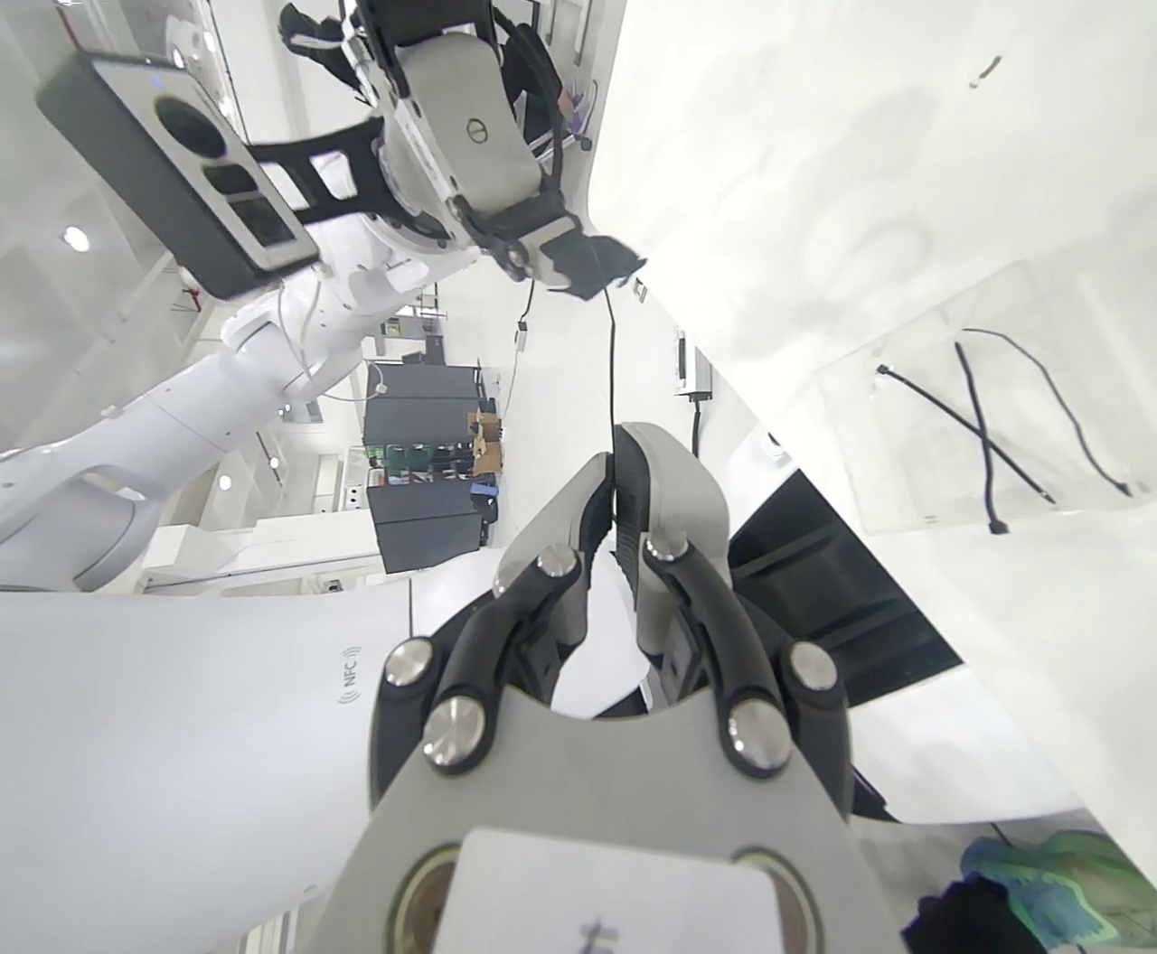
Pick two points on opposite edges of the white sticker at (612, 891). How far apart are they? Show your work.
True size: about 3.7 cm
Endpoints: (450, 891), (774, 891)
Size in the image = 774 - 450 = 324 px
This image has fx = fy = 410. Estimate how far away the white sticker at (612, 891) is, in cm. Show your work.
Depth = focal length * true size / size in the image = 410 * 3.7 / 324 = 4.7 cm
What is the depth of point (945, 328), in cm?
20.4
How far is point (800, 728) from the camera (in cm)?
6.1
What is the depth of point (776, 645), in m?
0.074
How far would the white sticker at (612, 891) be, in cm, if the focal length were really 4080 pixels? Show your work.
Depth = focal length * true size / size in the image = 4080 * 3.7 / 324 = 46.6 cm
